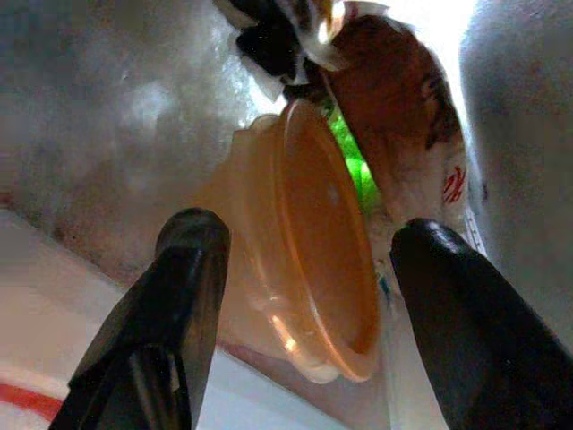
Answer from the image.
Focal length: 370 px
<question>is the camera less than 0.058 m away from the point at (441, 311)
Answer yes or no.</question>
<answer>no</answer>
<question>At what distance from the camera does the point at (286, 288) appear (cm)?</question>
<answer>12.6 cm</answer>
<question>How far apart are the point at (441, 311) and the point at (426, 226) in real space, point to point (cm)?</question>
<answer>2.4 cm</answer>
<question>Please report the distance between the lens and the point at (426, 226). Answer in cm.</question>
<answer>9.1 cm</answer>
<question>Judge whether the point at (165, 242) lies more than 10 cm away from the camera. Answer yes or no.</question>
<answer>no</answer>
